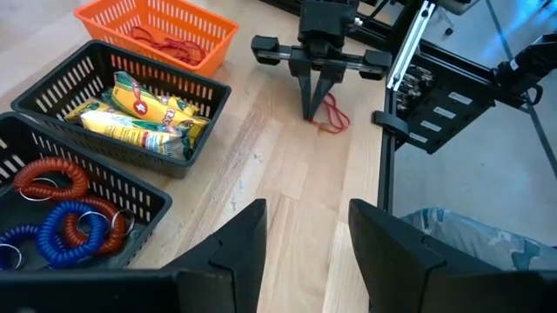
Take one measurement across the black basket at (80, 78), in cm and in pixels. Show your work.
Actual size ≈ 15.5 cm
Edge pixels: (44, 77), (209, 135)
Size in the image = √((209 - 44)² + (135 - 77)²) = 175 px
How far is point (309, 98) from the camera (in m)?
0.384
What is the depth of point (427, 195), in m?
1.539
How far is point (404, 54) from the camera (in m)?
0.476
